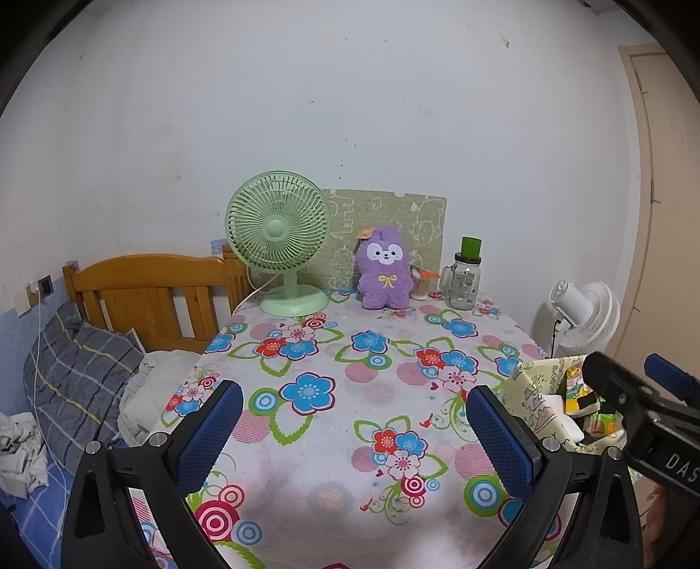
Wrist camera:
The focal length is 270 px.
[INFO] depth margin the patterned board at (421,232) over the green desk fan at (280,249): 221 mm
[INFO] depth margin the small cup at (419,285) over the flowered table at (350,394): 320 mm
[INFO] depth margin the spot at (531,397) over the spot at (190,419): 164 mm
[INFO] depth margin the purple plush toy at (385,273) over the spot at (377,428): 322 mm
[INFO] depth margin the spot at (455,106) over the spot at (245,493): 358 mm
